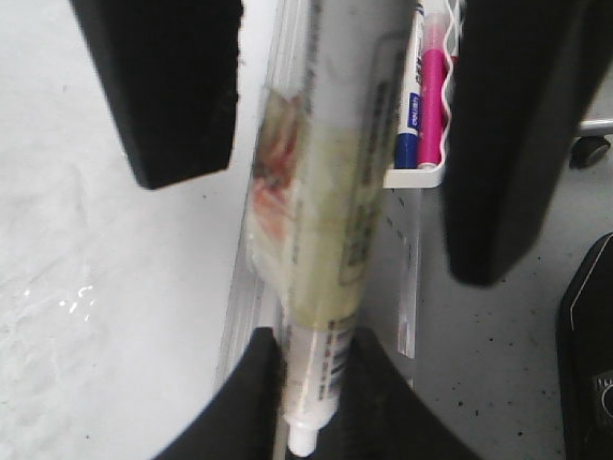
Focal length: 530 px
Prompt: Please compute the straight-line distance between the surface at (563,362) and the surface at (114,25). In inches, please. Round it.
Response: 38

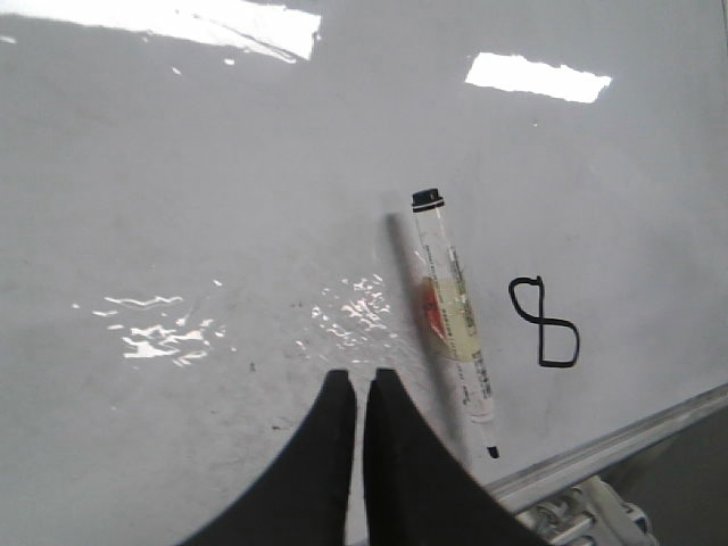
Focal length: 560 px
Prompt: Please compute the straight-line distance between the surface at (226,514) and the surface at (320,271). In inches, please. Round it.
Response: 7

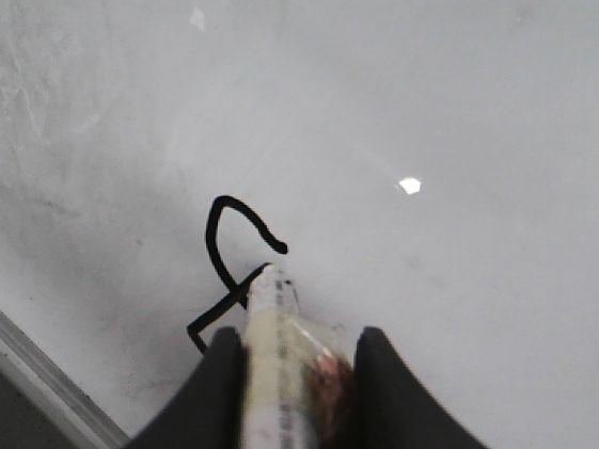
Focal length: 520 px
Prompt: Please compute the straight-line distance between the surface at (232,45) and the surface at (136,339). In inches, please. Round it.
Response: 5

